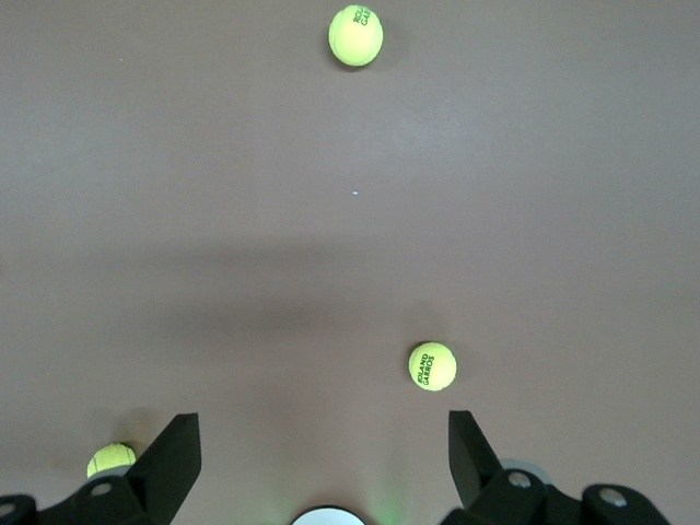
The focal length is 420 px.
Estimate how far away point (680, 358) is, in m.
0.65
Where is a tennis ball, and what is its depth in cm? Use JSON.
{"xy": [431, 363], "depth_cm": 59.3}
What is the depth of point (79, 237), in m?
0.62
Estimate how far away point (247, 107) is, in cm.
58.3
